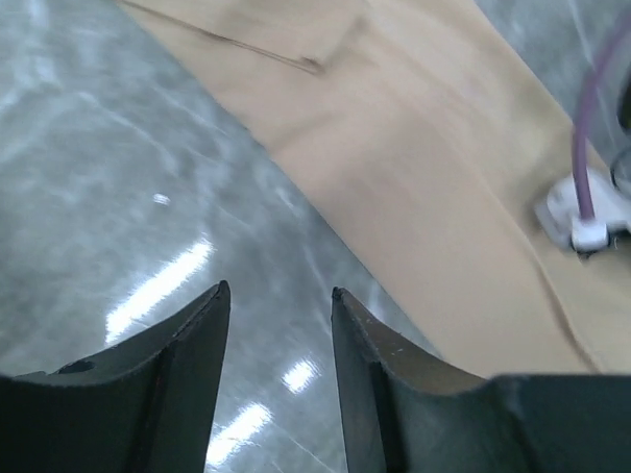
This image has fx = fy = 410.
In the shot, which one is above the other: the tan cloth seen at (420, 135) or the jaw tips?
the tan cloth seen at (420, 135)
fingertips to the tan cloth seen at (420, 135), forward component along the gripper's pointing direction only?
19.5 cm
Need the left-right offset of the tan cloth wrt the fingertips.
right by 10.3 cm
